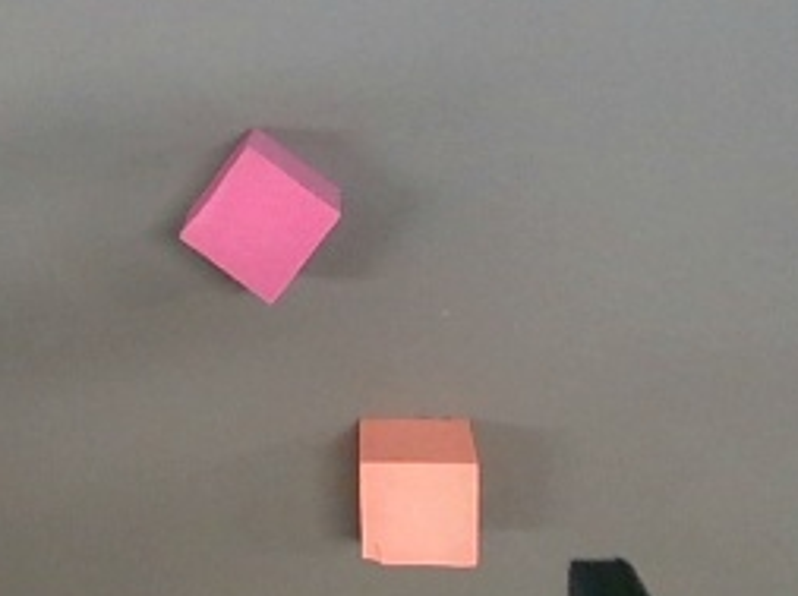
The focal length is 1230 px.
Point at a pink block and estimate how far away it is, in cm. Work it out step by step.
Pixel: (269, 206)
Edges: (224, 268), (303, 162)
Size in the image = sqrt((303 - 224)^2 + (268 - 162)^2) = 132 px
Actual size: about 6.7 cm
Distance from the camera = focal length * actual size / size in the image = 1230 * 6.7 / 132 = 62.4 cm
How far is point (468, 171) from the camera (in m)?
0.666
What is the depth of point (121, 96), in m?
0.665
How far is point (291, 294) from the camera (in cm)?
68.2
